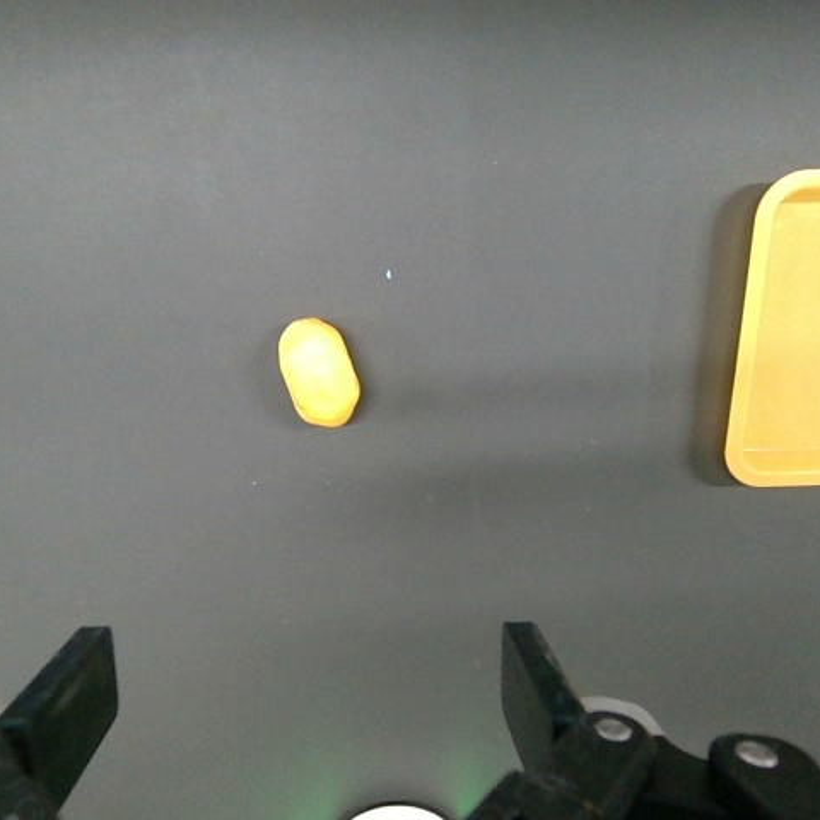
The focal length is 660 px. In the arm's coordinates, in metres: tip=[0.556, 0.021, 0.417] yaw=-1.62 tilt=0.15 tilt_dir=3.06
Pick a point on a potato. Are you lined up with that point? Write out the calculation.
Potato: pixel (318, 373)
Where the gripper would land: (340, 384)
Offset right in the image ~ -0.017 m
Offset up in the image ~ 0.009 m
Image right, in the arm's axes = (cos(yaw), sin(yaw)) = (cos(-1.62), sin(-1.62)) = (-0.049, -0.999)
Image up, in the arm's axes = (-sin(yaw), cos(yaw)) = (0.999, -0.049)
Move = offset right * image right + offset up * image up = -0.017 * (-0.049, -0.999) + 0.009 * (0.999, -0.049) = (0.010, 0.017) m
Target = tip + move = (0.556, 0.021) + (0.010, 0.017) = (0.566, 0.038) m
Distance to move = sqrt(0.010**2 + 0.017**2) = 0.01972 m
Lined up (within 0.02 m)? 0.01972 < 0.02, so yes
